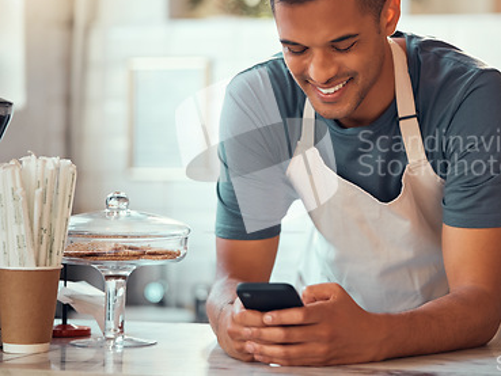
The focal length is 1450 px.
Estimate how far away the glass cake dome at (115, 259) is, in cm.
177.0
